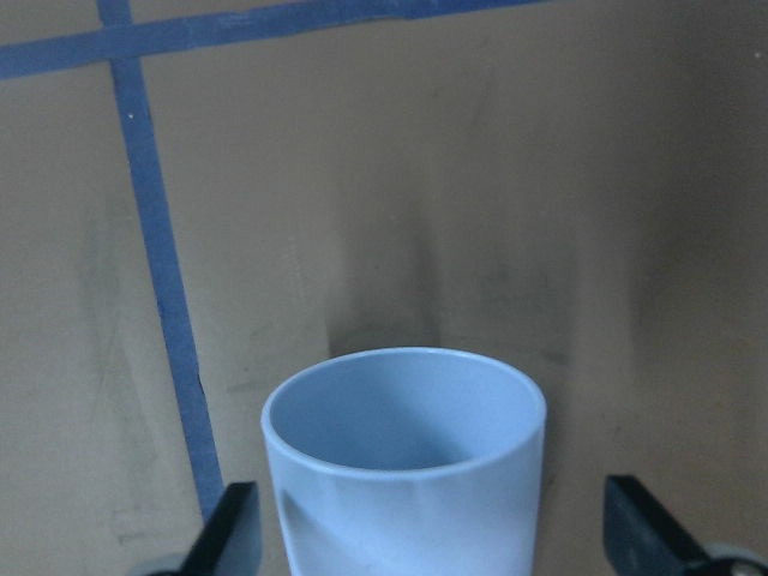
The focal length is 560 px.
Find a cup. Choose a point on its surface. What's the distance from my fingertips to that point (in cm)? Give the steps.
Where the fingertips would meet: at (427, 490), depth ≈ 16.0 cm
Cup: at (403, 450), depth ≈ 19.4 cm
Ahead = object depth − fingertip depth = 19.4 − 16.0 = 3.4 cm
Right of the fingertips ≈ -0.6 cm
Down from the fingertips ≈ -0.2 cm
Total distance = √(ahead² + right² + down²) = √(3.4² + (-0.6)² + (-0.2)²) = 3.5 cm
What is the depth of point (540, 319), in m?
0.197
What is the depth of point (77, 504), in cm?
20.3
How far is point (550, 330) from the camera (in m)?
0.198
